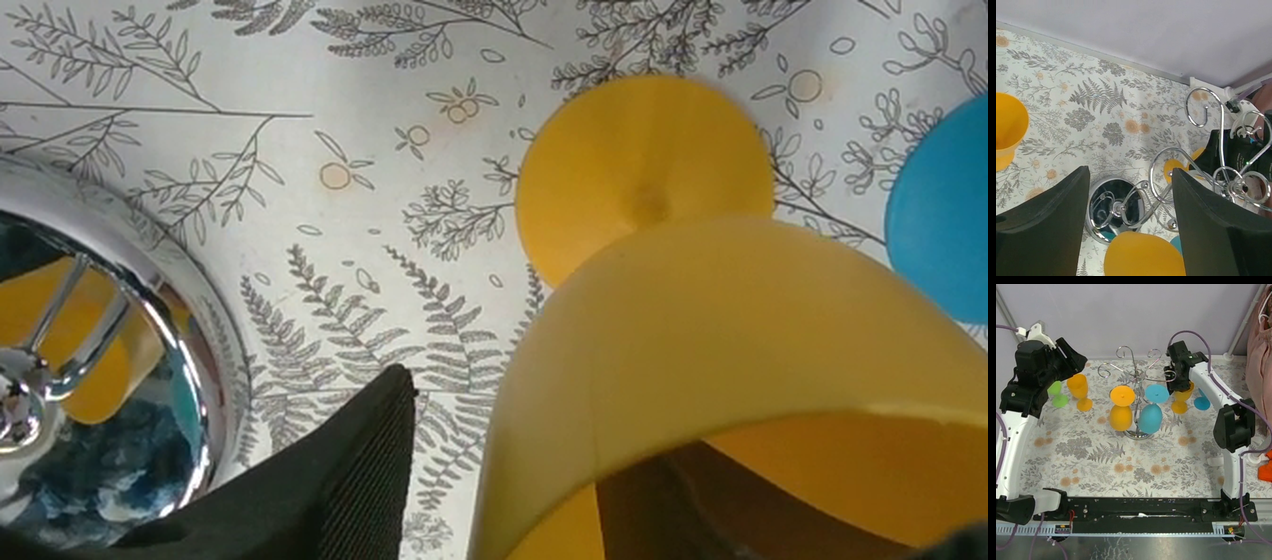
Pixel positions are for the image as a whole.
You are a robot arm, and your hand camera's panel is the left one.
Seen from the camera, the point at (490, 344) lies at a depth of 10 in.
The range from the camera to the point at (83, 299) is 9 in.
In this photo, of the point at (329, 471) and the point at (202, 129), the more distant one is the point at (202, 129).
Relative to the camera, the point at (143, 304) sits at a depth of 9 in.
